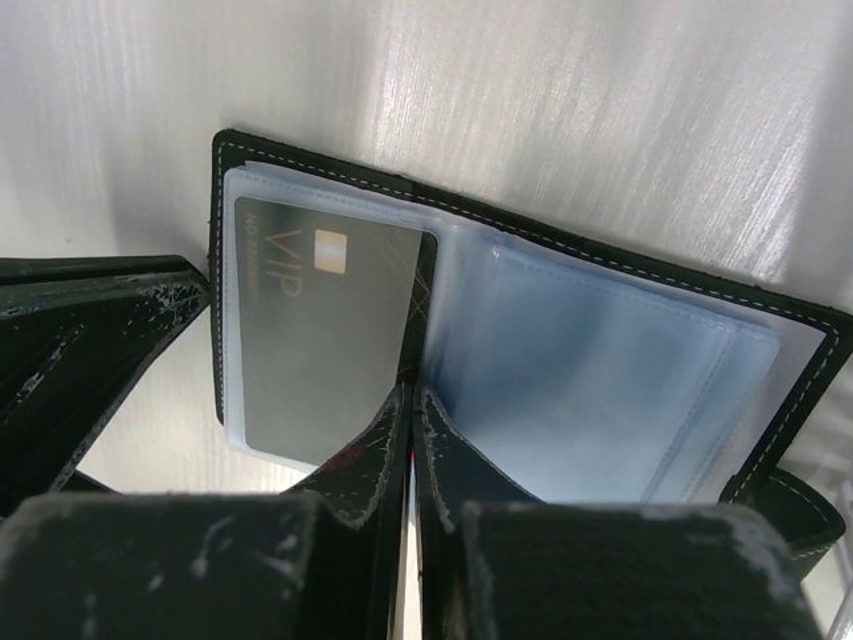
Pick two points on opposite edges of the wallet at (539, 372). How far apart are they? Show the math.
Actual size ≈ 15.6 cm
Endpoints: (210, 282), (790, 442)
Size in pixels = sqrt((790 - 210)^2 + (442 - 282)^2) = 602 px
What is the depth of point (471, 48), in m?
0.111
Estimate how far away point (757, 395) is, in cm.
11.5
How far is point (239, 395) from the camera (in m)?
0.165
